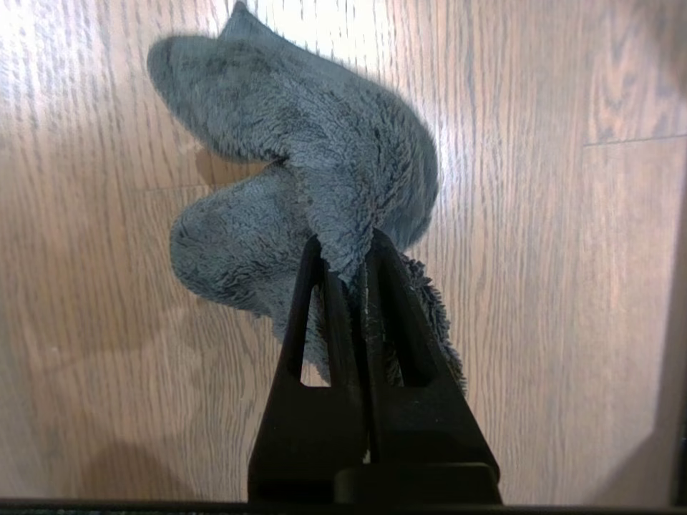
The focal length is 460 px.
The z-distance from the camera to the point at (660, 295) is 477mm.
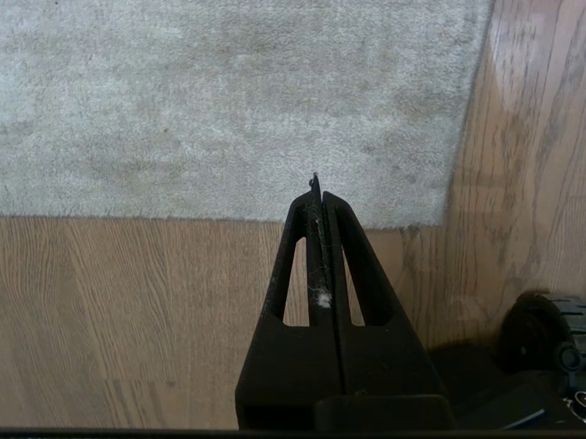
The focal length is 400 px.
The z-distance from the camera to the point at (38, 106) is 439mm.
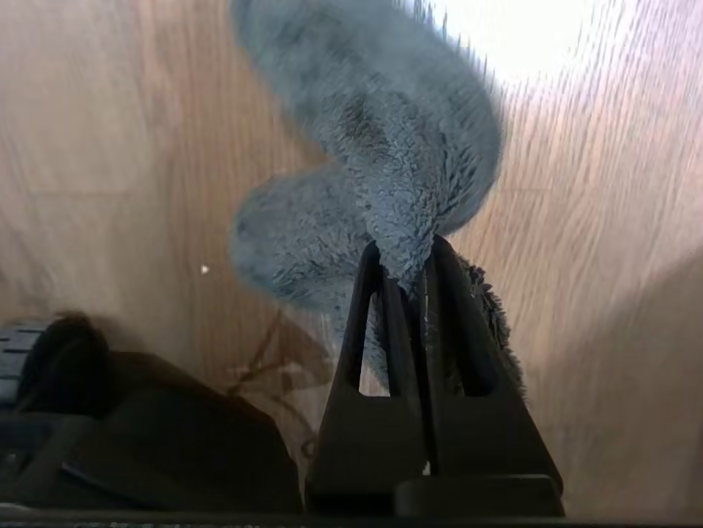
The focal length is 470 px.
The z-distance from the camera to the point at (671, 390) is 575mm.
